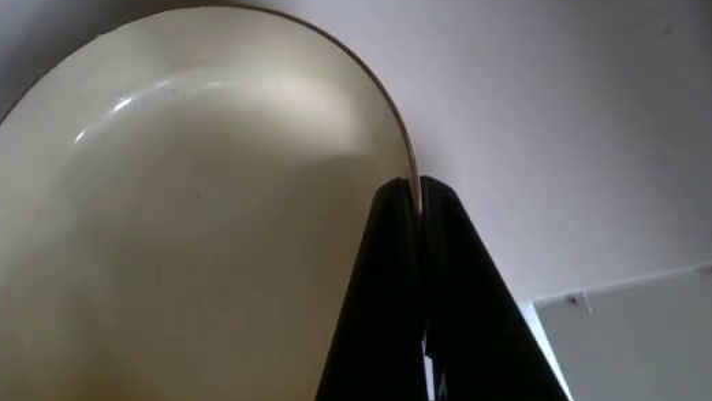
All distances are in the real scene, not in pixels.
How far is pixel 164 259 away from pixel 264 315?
1.66 inches

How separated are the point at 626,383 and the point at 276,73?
0.297m

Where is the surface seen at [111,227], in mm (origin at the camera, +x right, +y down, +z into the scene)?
(-88, 10, 166)

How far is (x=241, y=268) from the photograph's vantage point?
16.4 cm

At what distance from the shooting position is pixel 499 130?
0.171m

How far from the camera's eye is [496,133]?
17.1 cm

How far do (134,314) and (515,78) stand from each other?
166mm

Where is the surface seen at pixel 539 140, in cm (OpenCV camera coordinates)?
(7.0, -2.3, 16.7)

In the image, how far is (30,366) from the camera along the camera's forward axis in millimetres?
149

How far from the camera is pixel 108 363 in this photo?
15.8 cm

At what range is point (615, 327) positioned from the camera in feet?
0.908

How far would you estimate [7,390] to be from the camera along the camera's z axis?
14.2cm

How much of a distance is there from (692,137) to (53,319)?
0.229 m

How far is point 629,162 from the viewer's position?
0.516 ft

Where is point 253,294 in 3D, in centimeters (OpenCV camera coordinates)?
(-3.7, 3.4, 16.3)

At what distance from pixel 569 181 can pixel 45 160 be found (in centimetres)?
18.7

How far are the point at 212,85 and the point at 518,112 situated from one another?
0.373 ft

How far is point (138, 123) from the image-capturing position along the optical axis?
0.165 metres
